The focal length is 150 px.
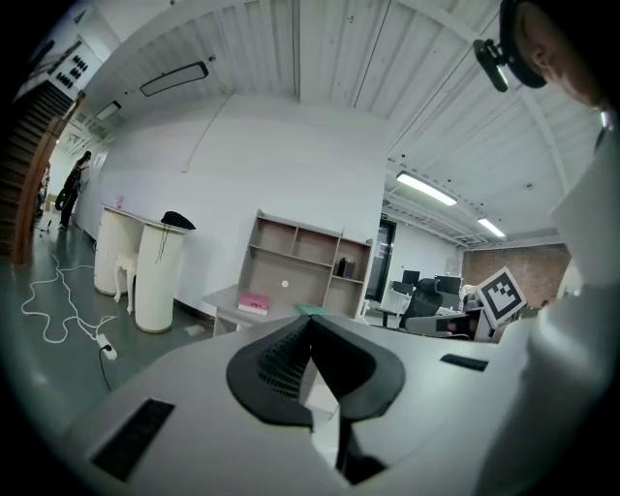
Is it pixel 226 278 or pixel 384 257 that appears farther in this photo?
pixel 384 257

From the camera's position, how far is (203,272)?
3.518 feet

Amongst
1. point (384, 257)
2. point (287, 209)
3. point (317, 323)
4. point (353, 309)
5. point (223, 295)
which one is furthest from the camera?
point (384, 257)

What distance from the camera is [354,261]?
1.117m

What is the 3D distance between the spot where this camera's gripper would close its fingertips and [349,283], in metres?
1.072

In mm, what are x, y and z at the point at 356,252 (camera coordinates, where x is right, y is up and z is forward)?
(380, -57, 1125)

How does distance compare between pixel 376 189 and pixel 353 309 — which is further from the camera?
pixel 376 189

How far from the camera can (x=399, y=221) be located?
3.821 meters

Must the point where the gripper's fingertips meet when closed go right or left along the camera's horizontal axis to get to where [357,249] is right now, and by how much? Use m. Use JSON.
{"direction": "right", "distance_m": 0.381}

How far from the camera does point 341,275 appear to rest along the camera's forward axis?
0.994 metres

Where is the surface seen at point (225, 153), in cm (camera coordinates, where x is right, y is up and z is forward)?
(-80.6, 88.5, 116.2)

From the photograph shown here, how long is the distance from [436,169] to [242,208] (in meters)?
2.887

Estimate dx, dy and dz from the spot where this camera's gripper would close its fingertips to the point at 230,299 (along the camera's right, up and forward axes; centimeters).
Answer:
(-45.9, -26.0, 63.9)

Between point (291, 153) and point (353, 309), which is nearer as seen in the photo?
point (353, 309)

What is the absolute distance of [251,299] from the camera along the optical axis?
782 mm

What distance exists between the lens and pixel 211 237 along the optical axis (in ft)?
3.604

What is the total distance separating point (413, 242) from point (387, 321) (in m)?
3.208

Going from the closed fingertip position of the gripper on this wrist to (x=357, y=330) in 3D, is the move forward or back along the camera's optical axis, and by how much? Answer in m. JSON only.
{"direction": "back", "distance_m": 0.032}

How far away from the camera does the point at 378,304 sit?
11.946 ft

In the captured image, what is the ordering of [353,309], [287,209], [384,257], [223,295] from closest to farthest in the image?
[223,295] → [353,309] → [287,209] → [384,257]

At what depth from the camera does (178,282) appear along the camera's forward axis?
1050 millimetres

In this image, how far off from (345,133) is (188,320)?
7.443 feet

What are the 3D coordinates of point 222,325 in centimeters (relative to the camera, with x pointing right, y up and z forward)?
(-52.5, -49.2, 74.6)

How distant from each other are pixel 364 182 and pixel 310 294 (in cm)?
105.9

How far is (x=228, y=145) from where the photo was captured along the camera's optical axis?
3.839 ft

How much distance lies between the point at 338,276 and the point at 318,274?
0.166m

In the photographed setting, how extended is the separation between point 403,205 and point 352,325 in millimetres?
3608
